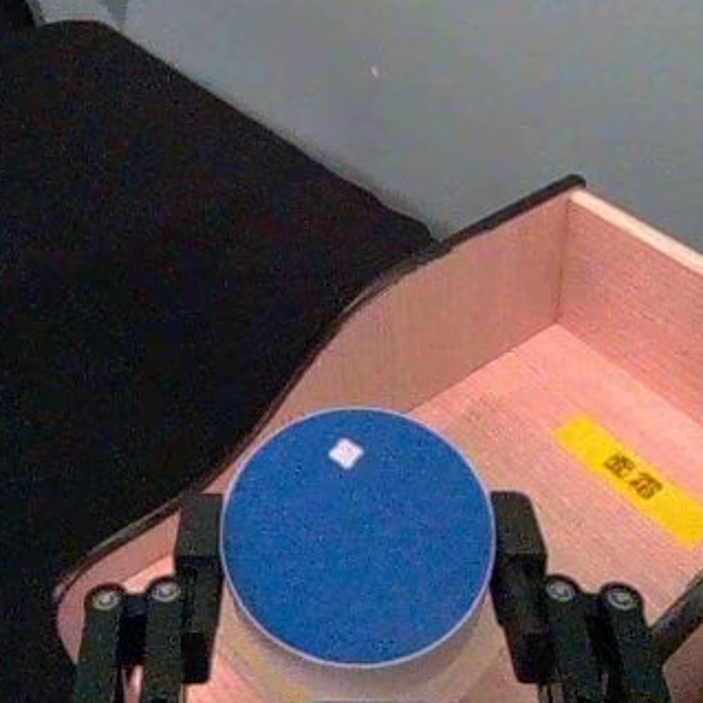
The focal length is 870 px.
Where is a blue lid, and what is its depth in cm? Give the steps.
Pixel: (358, 543)
Edges: (221, 537), (494, 537)
Size in the image = 494 - 221 = 273 px
True size ~ 4.7 cm
Distance from the camera = focal length * true size / size in the image = 870 * 4.7 / 273 = 15.0 cm
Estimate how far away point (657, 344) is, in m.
0.257
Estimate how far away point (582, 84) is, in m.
0.352
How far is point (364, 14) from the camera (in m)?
0.452
